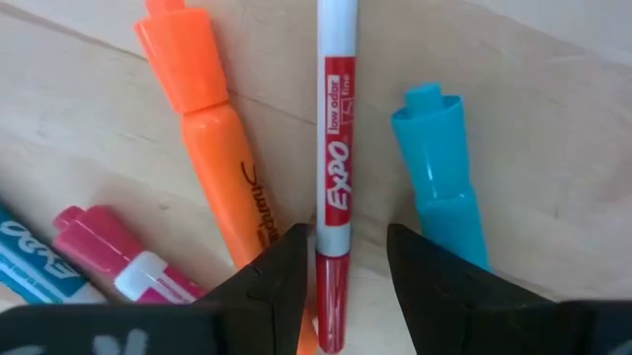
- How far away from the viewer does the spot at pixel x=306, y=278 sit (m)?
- Approximately 0.095 m.
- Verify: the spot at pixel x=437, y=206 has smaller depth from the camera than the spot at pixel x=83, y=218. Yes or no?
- Yes.
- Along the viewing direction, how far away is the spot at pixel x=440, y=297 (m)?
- Approximately 0.069 m.
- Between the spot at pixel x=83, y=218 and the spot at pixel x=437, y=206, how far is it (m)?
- Approximately 0.116 m.
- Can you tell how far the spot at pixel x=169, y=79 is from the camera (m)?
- Approximately 0.083 m.
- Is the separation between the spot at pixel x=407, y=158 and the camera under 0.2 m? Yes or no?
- Yes.
